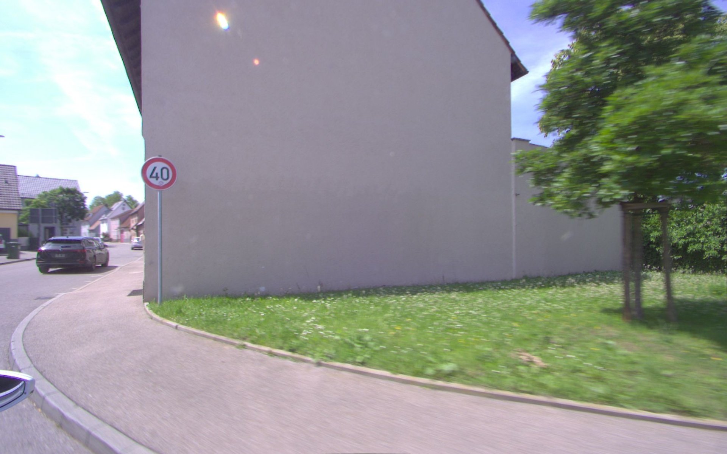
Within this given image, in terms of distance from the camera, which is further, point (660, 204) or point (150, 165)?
point (150, 165)

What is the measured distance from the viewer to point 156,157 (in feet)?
22.7

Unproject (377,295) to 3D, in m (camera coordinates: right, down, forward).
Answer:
(0.29, 1.25, 7.90)

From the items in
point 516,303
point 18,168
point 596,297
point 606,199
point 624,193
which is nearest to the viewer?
point 624,193

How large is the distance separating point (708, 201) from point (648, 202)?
65 cm

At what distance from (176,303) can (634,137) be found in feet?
23.0

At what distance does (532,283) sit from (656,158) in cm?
712

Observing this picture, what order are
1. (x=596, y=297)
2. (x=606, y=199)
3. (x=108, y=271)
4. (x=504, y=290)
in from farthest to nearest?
(x=108, y=271)
(x=504, y=290)
(x=596, y=297)
(x=606, y=199)

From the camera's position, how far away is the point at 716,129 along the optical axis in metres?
3.48

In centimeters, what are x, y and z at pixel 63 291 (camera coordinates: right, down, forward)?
(-816, 150, 1011)

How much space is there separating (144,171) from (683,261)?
18.4m

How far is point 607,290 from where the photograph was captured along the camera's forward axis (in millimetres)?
8214

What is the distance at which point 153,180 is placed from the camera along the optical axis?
6.87 meters

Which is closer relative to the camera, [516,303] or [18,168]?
[516,303]

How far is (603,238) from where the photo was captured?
14.7 meters

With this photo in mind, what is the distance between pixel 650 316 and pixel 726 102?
11.5ft

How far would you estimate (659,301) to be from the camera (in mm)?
6588

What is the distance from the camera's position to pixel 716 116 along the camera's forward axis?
11.0 ft

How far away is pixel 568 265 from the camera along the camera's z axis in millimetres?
13167

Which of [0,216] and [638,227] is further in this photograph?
[0,216]

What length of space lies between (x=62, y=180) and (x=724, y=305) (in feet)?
246

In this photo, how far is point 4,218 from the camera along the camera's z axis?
35.9m

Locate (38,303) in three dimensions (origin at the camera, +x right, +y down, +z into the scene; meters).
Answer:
(-7.25, 1.50, 8.28)
